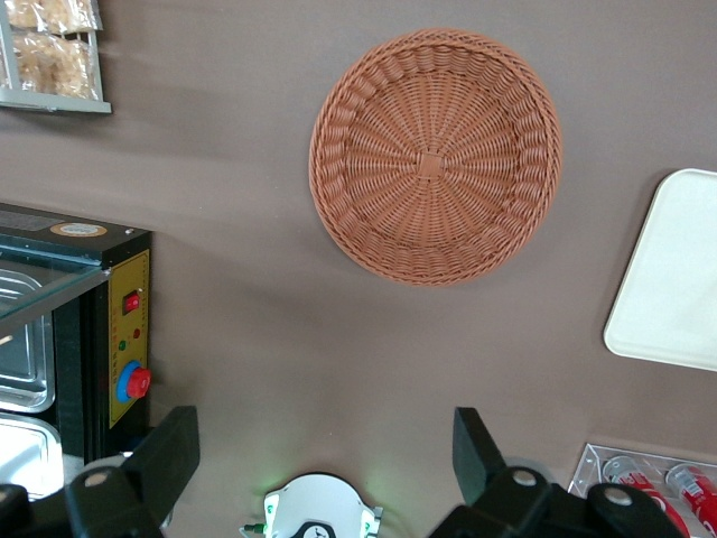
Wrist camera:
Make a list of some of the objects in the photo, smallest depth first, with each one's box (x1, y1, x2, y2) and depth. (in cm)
- plastic-wrapped bread package: [13, 33, 53, 93]; 49.5 cm
- plastic-wrapped bread package: [47, 38, 99, 100]; 50.2 cm
- round wicker basket: [309, 29, 561, 286]; 54.4 cm
- silver metal tray: [0, 269, 55, 412]; 56.5 cm
- silver metal tray: [0, 414, 64, 499]; 58.5 cm
- white rectangular tray: [604, 169, 717, 371]; 60.2 cm
- clear plastic bin: [568, 444, 717, 538]; 68.7 cm

